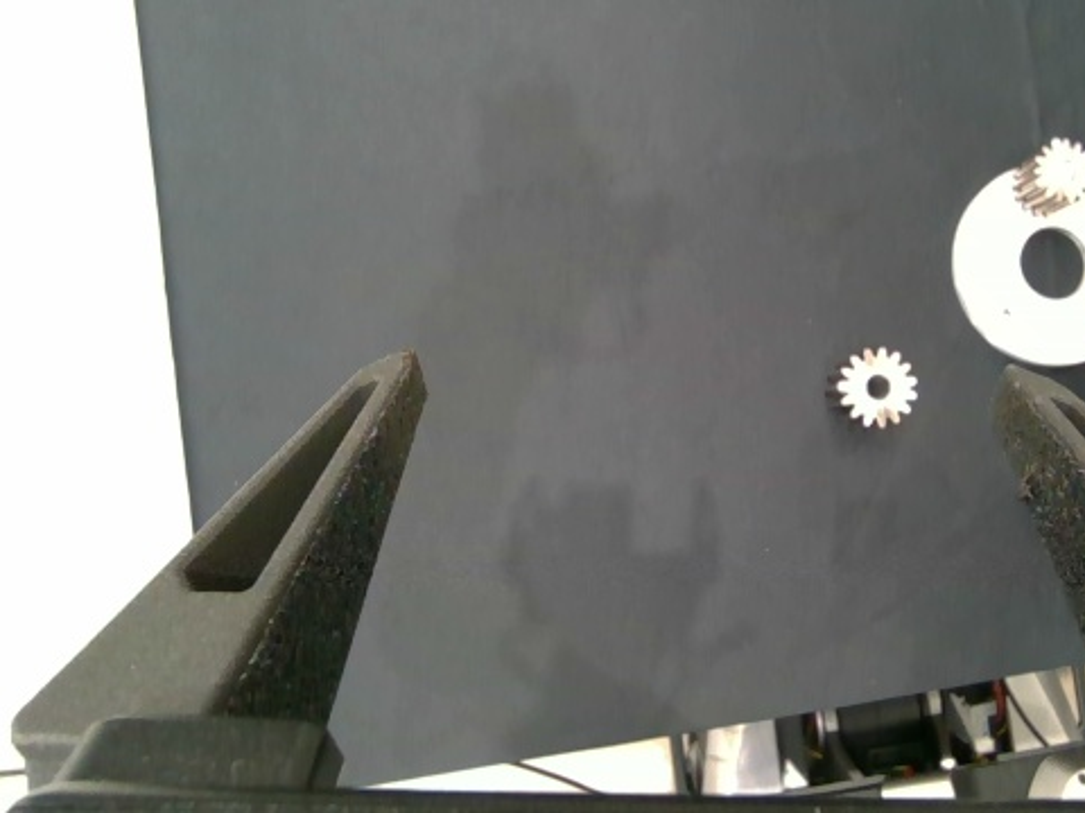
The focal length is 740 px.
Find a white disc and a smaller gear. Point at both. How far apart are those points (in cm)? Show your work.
White disc: at (1047, 330), depth ≈ 49.8 cm
Smaller gear: at (878, 382), depth ≈ 46.7 cm
Offset across the image ≈ 13.2 cm
Depth offset = 49.8 − 46.7 = 3.1 cm
Total distance = √(offset across the image² + depth offset²) = √(13.2² + 3.1²) = 13.6 cm
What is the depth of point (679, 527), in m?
0.48
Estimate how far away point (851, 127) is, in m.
0.50
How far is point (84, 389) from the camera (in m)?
0.45
